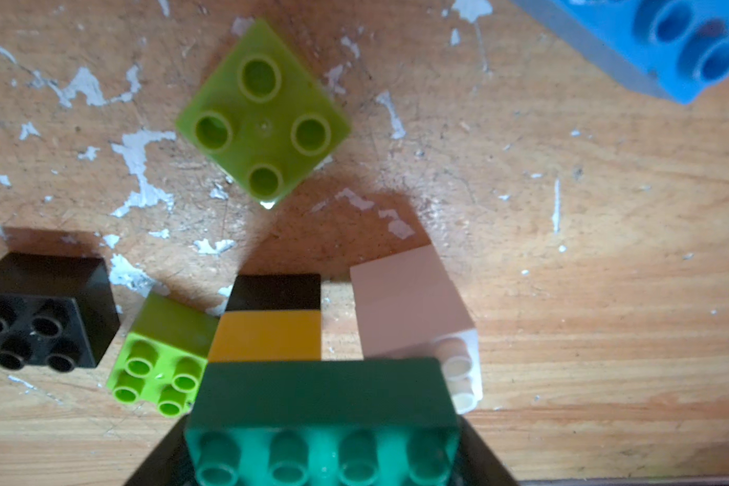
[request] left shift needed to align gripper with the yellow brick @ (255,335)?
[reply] yes
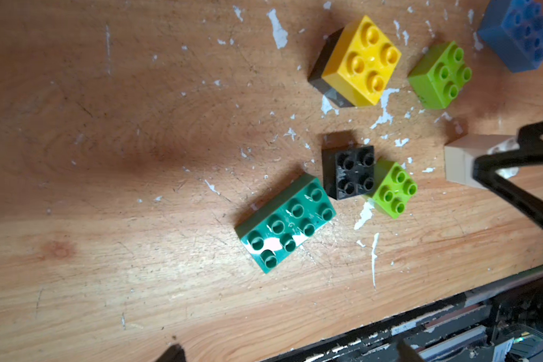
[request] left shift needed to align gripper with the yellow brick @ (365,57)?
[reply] no
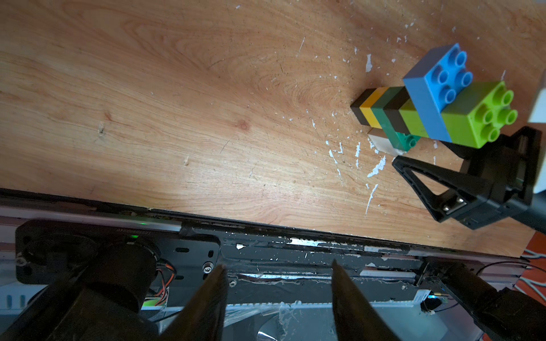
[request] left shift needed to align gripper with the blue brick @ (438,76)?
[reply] no
